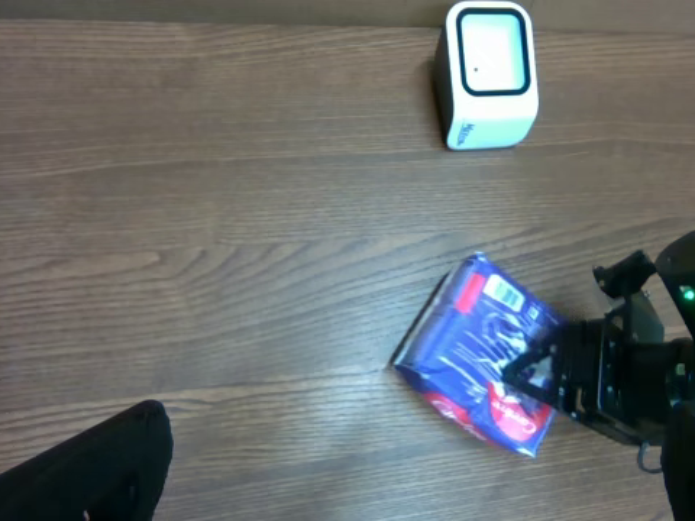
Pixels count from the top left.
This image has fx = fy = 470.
Input: State the gripper-frame displacement from the fingertips to the white barcode scanner at (485,52). Roughly is fine.
Output: Approximately 7 cm right, 5 cm up and 42 cm forward.
Input: What's the depth to the purple packet at (482,320)? Roughly is fine.
Output: Estimated at 39 cm.
Input: how far is the purple packet at (482,320) off the gripper centerline, left or right? Roughly is fine.
Output: Best guess: 6 cm right.
